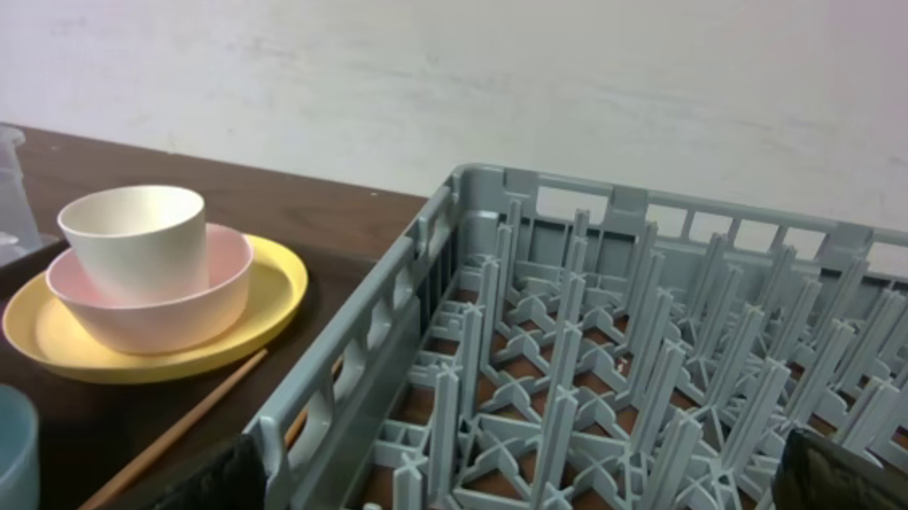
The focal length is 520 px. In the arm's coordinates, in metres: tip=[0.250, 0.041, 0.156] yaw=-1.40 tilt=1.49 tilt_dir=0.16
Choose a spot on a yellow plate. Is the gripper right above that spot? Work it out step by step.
Yellow plate: pixel (49, 337)
Going straight down, the gripper lands: below the picture
Offset right in the picture ≈ -0.291 m
Offset up in the picture ≈ 0.212 m
Picture right, in the arm's axes = (cos(yaw), sin(yaw)) = (cos(-1.40), sin(-1.40)) = (0.170, -0.985)
Picture up, in the arm's axes = (-sin(yaw), cos(yaw)) = (0.985, 0.170)
Move = offset right · picture right + offset up · picture up = -0.291 · (0.170, -0.985) + 0.212 · (0.985, 0.170) = (0.159, 0.323) m
Goal = tip + move = (0.250, 0.041) + (0.159, 0.323) = (0.409, 0.364) m
Distance to move = √(0.159² + 0.323²) = 0.360 m
Lined up (within 0.02 m)? 0.360 ≥ 0.02, so no
